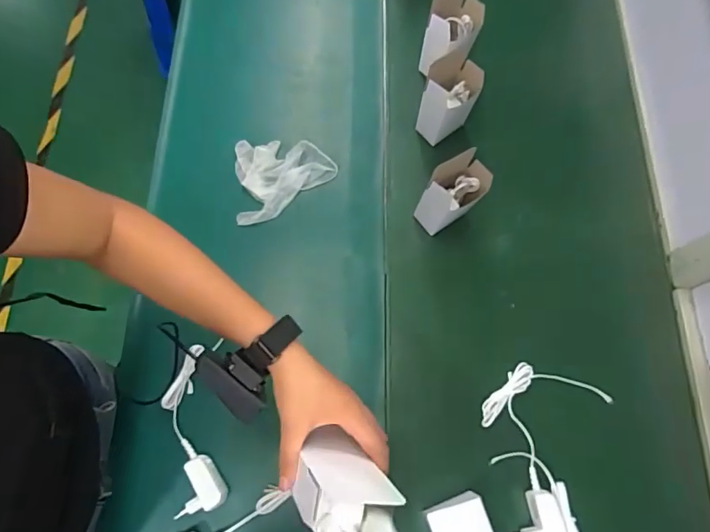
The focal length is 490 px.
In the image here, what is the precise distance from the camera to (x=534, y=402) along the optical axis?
0.764 m

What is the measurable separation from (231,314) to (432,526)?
34.5 cm

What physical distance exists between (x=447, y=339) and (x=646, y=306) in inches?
11.14

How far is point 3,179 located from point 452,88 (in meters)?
0.573

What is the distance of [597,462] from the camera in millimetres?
705

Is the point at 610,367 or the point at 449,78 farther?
the point at 610,367

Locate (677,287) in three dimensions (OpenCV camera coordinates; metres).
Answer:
(0.445, 0.029, 0.710)

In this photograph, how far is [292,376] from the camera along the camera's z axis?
1.367 feet

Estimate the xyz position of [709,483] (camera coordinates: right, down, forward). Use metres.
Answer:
(0.456, 0.281, 0.665)

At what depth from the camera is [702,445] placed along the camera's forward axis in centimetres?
67.9

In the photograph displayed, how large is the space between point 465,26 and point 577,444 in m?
0.633

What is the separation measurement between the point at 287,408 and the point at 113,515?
34.0 centimetres

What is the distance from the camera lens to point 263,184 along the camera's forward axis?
2.351ft

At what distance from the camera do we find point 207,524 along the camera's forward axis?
0.571 m

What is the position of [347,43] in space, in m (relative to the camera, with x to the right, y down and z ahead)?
(-0.015, -0.385, 0.846)

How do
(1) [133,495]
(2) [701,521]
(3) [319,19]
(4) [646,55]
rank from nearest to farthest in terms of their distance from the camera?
(1) [133,495] < (2) [701,521] < (3) [319,19] < (4) [646,55]

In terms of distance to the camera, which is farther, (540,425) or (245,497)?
(540,425)

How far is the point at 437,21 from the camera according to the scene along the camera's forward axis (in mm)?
716

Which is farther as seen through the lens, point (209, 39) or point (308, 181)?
point (209, 39)

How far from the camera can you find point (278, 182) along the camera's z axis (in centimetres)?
71.8

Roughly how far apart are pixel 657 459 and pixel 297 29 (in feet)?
2.960

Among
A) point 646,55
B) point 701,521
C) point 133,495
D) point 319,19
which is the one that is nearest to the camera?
point 133,495

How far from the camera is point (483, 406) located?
2.060 ft
